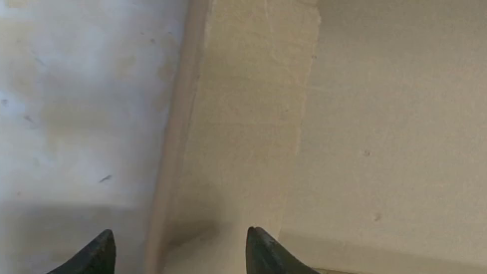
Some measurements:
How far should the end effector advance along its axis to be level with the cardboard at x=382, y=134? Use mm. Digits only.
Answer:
72
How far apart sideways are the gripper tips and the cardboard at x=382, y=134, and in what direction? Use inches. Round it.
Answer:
right 4
